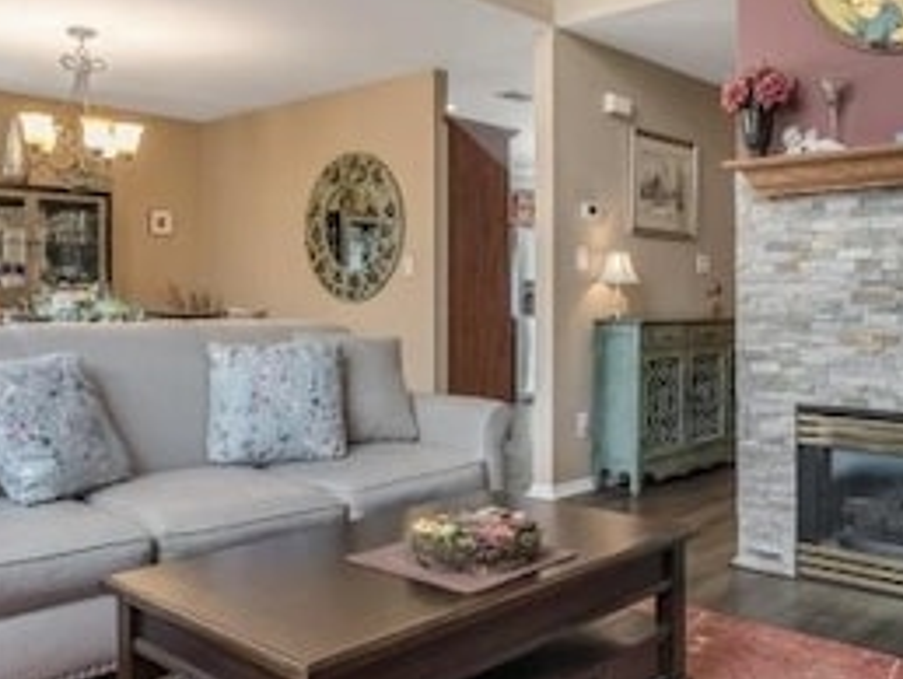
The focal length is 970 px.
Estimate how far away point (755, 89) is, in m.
3.707
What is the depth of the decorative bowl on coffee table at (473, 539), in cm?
208.4
